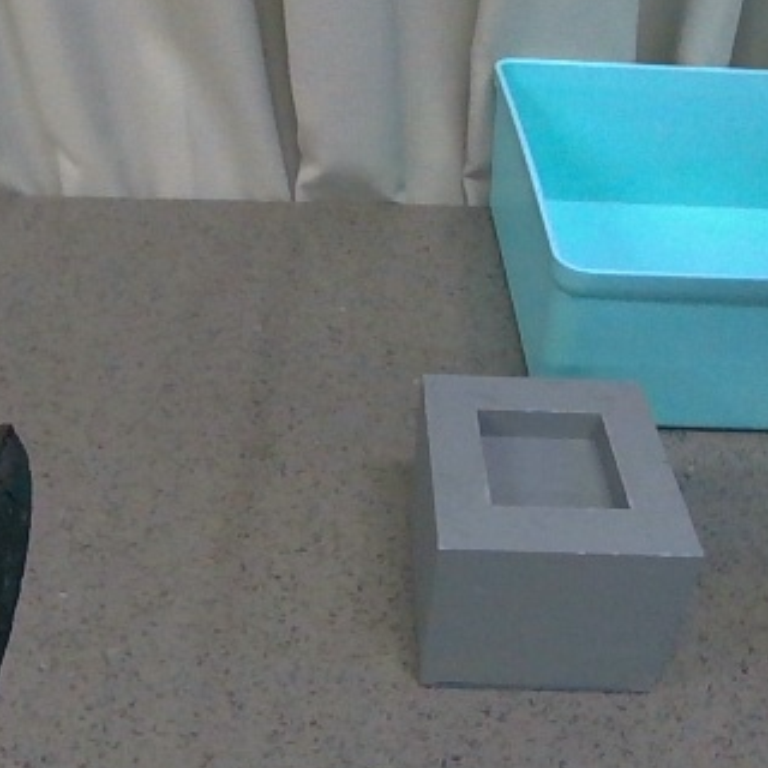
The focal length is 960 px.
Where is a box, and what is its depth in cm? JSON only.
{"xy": [555, 541], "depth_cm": 32.7}
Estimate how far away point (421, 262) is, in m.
0.612
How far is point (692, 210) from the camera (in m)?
0.670
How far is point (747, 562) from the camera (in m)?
0.424
